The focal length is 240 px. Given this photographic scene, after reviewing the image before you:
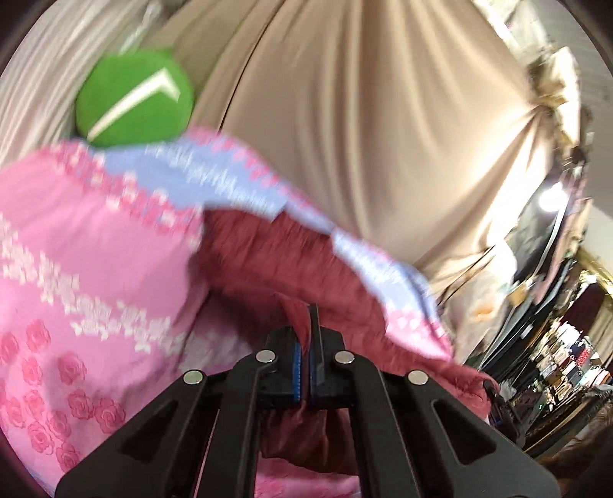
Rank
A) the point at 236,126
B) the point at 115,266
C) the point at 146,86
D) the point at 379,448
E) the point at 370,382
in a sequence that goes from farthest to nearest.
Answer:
the point at 236,126, the point at 146,86, the point at 115,266, the point at 370,382, the point at 379,448

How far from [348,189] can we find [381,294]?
0.395 meters

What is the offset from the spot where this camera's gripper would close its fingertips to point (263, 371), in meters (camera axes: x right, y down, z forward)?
(-0.014, 0.005, -0.060)

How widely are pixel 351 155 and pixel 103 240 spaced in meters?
0.697

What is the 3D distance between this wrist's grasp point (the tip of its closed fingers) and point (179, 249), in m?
0.366

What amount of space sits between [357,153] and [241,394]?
29.42 inches

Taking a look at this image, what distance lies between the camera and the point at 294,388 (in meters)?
0.067

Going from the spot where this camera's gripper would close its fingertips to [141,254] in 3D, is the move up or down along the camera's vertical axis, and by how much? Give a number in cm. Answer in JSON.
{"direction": "up", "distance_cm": 3.2}

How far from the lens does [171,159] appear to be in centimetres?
52.4

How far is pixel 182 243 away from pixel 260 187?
36.6cm

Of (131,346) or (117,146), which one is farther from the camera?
(117,146)

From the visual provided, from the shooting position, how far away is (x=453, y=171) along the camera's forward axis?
0.720 meters

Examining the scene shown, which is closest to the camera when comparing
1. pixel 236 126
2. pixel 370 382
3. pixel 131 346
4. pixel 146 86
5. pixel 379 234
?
pixel 370 382

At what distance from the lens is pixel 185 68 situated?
1.512ft

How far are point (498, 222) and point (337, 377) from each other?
123.4cm

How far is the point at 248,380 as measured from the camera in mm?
65

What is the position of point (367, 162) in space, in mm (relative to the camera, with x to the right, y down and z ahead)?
(203, -294, 704)

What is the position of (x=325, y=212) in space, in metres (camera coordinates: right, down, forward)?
(0.072, -0.147, 0.843)

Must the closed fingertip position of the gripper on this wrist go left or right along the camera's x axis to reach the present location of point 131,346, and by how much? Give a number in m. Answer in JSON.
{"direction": "left", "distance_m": 0.214}

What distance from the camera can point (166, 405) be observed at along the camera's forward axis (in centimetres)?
5.1

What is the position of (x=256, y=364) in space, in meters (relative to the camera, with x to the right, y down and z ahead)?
(-0.017, 0.038, 0.073)

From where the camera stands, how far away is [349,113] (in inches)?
23.91

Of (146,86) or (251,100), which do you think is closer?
(146,86)

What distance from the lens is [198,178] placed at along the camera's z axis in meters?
0.563

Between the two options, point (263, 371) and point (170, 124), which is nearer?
point (263, 371)

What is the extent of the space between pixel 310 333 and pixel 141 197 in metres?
0.509

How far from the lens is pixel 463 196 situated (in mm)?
809
